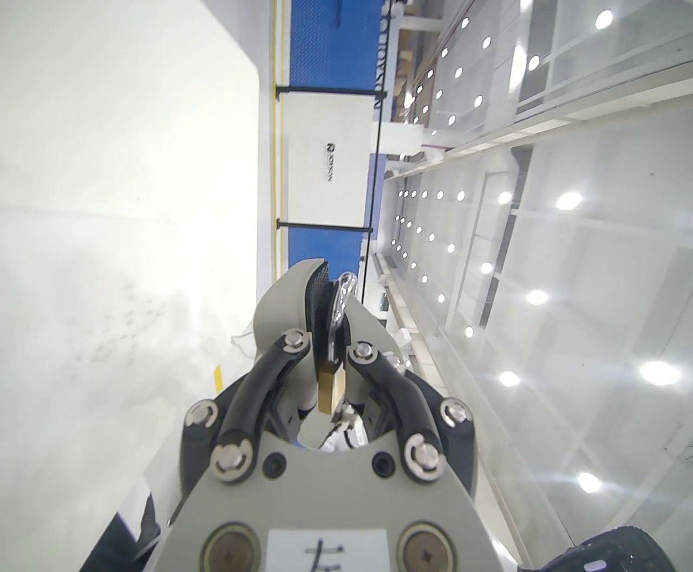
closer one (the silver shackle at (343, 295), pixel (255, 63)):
silver shackle at (343, 295)
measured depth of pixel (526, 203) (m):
4.3
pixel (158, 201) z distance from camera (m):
0.3
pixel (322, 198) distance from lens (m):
2.8
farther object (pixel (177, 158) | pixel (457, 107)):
pixel (457, 107)
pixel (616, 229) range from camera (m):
3.0
